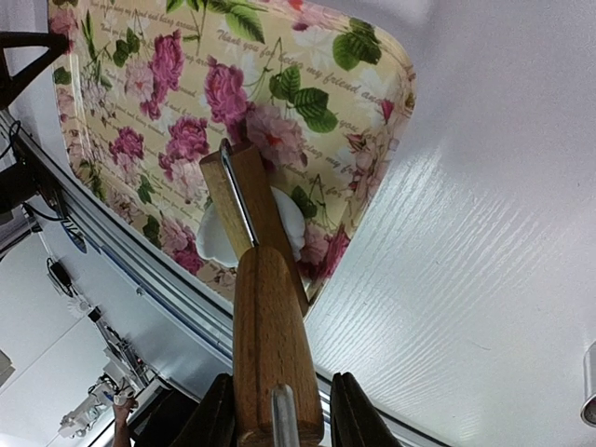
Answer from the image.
The camera's distance to the point at (70, 47) comes out to 8.0 in.
Along the camera's viewing axis, the point at (379, 186) is 5.6 in out.
Along the camera's viewing axis, the point at (416, 225) is 5.7 in out.
The actual distance between the point at (70, 47) and the point at (470, 79) is close to 11.6 in.
The scene depth at the point at (422, 250) is 5.9 in.
From the lens, the point at (431, 417) is about 9.1 in away.
Between the point at (193, 178) and the point at (470, 79), the one that comes first in depth is the point at (470, 79).
